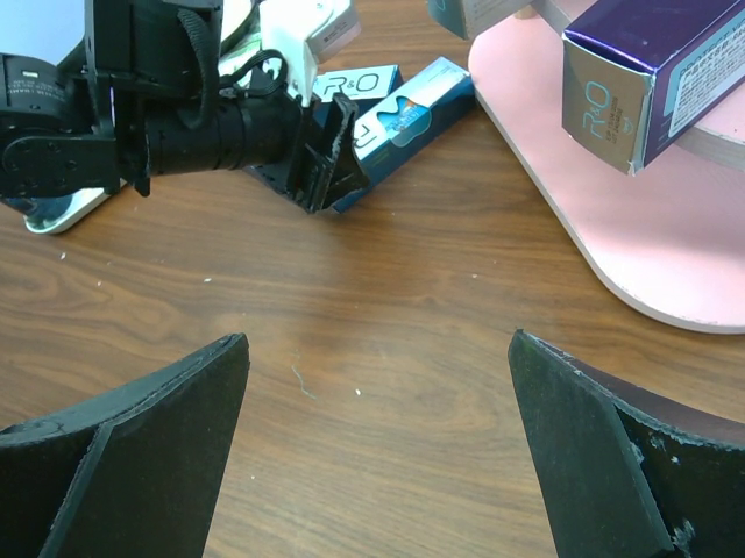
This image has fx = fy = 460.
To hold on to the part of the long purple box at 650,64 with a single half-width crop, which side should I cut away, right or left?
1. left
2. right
1
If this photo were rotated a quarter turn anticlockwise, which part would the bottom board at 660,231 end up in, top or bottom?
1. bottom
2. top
2
